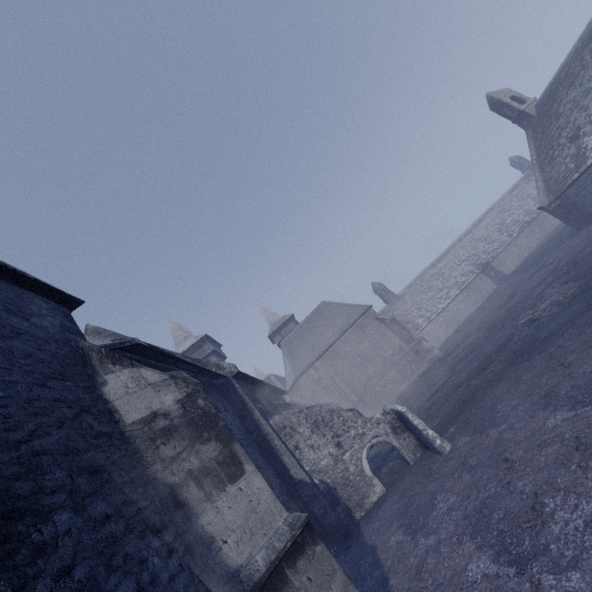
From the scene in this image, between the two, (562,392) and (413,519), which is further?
(413,519)

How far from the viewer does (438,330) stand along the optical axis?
38031 millimetres

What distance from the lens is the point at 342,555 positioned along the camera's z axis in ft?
29.8

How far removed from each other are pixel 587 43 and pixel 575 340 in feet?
79.5

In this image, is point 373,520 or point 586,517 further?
point 373,520

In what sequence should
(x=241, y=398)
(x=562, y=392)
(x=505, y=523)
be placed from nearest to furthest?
(x=505, y=523) → (x=562, y=392) → (x=241, y=398)

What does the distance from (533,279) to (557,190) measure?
6933 millimetres

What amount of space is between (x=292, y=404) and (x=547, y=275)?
58.6ft

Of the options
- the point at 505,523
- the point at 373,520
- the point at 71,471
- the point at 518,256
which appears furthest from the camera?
the point at 518,256

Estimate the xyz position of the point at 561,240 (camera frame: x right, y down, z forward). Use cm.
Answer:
(2340, -486, 2614)

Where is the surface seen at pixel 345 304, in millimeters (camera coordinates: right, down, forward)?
(5149, 914, 30797)

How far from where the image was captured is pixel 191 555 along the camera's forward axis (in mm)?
3336

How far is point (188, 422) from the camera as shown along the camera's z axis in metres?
4.50

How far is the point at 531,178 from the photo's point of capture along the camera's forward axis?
50344 millimetres

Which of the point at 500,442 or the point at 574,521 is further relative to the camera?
the point at 500,442

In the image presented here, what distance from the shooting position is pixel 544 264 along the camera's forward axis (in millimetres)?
23203

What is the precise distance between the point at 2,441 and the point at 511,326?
1899 cm

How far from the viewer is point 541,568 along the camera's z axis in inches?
149

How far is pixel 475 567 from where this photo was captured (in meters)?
4.63

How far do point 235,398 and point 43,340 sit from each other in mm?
8801

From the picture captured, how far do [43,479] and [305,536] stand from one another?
3199mm

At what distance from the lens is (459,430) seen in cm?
968

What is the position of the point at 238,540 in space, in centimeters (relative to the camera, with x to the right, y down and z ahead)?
(-72, 305, 369)
